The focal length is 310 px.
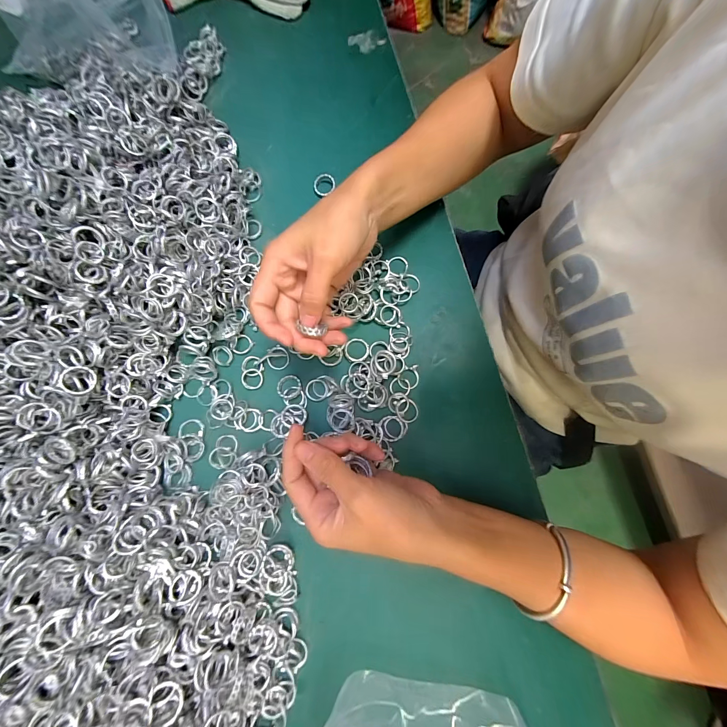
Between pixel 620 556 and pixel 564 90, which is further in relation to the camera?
pixel 620 556

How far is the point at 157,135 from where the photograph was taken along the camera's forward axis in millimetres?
310

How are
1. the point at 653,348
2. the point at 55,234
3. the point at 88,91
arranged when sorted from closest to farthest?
1. the point at 653,348
2. the point at 55,234
3. the point at 88,91

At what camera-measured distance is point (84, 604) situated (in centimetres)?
22.4

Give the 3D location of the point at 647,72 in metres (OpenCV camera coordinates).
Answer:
(0.155, -0.159, 0.167)

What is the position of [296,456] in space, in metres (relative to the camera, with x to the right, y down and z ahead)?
(-0.045, 0.063, 0.207)

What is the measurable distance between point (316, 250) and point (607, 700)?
421mm

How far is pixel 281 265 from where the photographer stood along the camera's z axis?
21.3 cm

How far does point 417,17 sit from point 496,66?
1653 mm

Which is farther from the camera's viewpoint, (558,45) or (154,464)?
(154,464)

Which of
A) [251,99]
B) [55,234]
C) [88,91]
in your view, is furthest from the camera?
[251,99]

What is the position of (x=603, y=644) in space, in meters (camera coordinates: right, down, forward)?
(0.164, 0.192, 0.208)

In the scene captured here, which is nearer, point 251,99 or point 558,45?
point 558,45

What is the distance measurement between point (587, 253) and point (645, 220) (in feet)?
0.103

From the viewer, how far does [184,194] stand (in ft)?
0.990

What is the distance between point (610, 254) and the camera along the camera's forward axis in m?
0.194

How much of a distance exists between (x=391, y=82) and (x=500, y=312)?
0.304 metres

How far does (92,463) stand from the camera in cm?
25.3

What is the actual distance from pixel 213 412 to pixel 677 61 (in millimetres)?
384

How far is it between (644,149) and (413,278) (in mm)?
184

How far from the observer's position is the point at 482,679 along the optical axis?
24.9cm

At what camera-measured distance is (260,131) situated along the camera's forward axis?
1.193 feet

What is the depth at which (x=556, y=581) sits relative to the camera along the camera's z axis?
0.665ft
